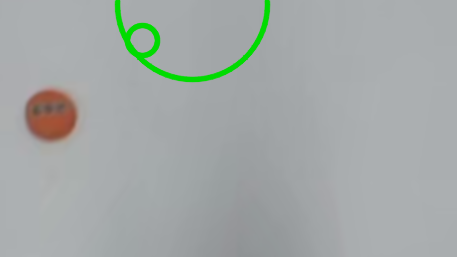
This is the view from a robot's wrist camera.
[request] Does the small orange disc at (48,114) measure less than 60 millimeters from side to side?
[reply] yes
